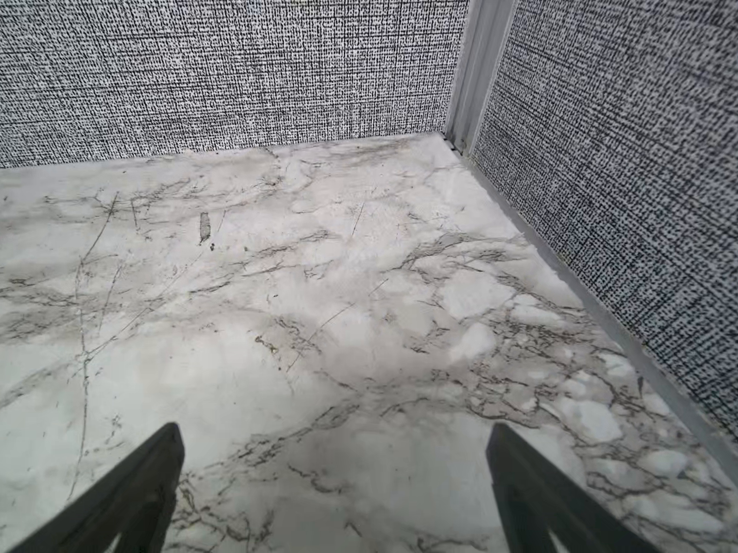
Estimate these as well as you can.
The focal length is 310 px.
Depth estimate for pixel <496, 334>, please.
A. 10 cm
B. 22 cm
Answer: B.
Would you say pixel <133, 245> sits under 50 cm away from the camera?
A. No
B. Yes
Answer: B.
What's the distance to pixel <246, 357> from the camera position?
A. 20 cm
B. 10 cm
C. 5 cm
D. 39 cm
Answer: A.
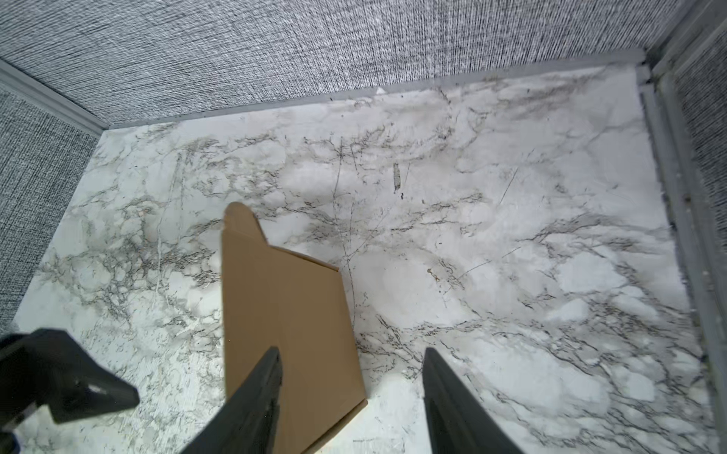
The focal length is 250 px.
Depth estimate for pixel <53, 221>, please.
A. 64 cm
B. 102 cm
Answer: A.
Would you say pixel <57, 226> sits under 100 cm away from the camera?
A. No
B. Yes
Answer: B.
What's the distance to pixel <67, 431> from the camera position?
A. 72 cm
B. 42 cm
Answer: B.
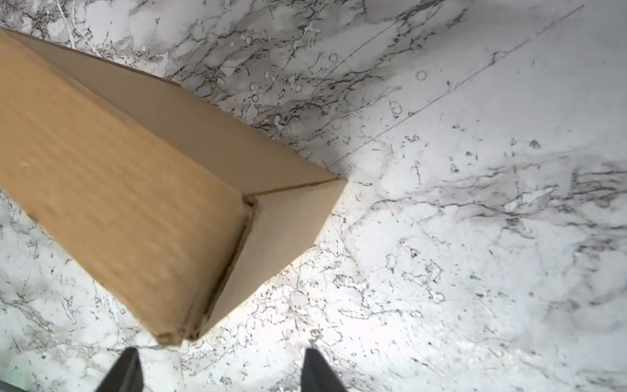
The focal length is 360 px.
Depth estimate for pixel <53, 119>, please.
A. 83 cm
B. 22 cm
C. 11 cm
D. 43 cm
Answer: C.
Would you say pixel <544, 48> sits under 10 cm away from the camera?
A. No
B. Yes
Answer: A.
What's the distance to pixel <179, 22> from the camera position?
A. 27 cm
B. 53 cm
C. 14 cm
D. 7 cm
Answer: A.
